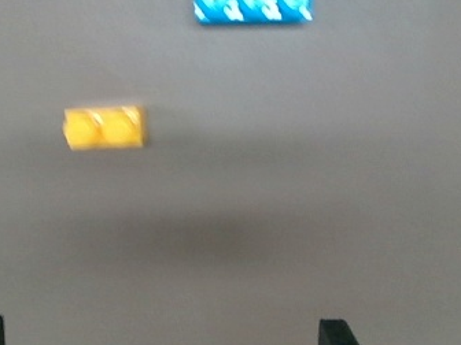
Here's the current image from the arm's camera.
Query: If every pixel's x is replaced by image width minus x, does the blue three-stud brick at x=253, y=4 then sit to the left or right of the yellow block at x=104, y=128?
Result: left
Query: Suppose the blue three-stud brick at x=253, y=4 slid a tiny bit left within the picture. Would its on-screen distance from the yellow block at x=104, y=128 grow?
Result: no
